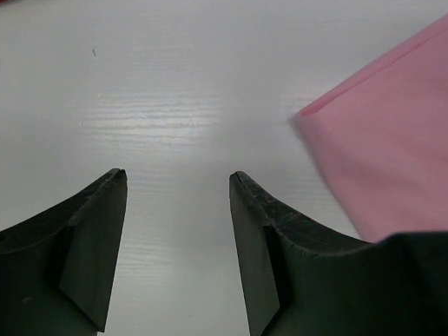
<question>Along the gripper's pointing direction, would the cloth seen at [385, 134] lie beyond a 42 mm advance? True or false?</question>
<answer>true</answer>
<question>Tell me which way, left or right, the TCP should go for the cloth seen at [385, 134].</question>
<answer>right</answer>
